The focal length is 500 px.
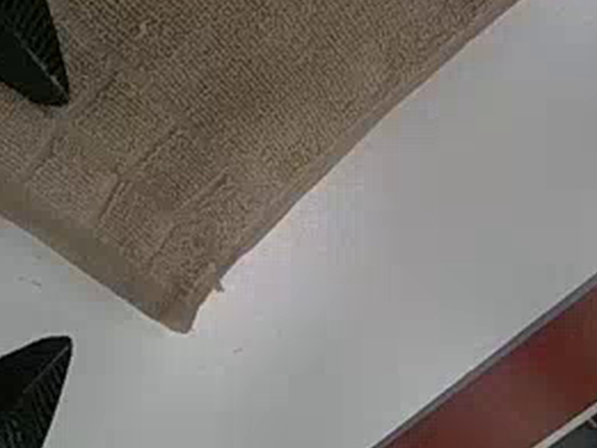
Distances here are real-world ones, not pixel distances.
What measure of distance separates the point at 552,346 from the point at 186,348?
2077 mm

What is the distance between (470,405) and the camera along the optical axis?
6.741ft

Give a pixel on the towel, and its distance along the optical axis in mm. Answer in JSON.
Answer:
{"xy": [234, 83], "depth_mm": 185}

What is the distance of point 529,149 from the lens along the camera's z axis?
0.25 metres

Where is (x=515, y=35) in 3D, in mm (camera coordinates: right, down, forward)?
(92, -81, 214)

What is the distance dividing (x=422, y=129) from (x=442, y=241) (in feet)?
0.23

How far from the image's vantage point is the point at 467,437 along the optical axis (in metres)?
2.20

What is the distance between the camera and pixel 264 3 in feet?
0.56

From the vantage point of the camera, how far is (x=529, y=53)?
22.1 cm

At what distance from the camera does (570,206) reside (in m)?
0.28

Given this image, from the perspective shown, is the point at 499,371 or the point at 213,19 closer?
the point at 213,19

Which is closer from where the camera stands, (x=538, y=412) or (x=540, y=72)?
(x=540, y=72)

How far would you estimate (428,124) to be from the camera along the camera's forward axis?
226 millimetres

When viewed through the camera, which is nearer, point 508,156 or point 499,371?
point 508,156

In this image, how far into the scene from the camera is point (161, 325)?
0.794ft

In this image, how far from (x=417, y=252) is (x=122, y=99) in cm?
16.8

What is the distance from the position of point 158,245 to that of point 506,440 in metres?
2.54

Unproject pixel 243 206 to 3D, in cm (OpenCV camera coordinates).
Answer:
(-2.4, -0.7, 21.4)
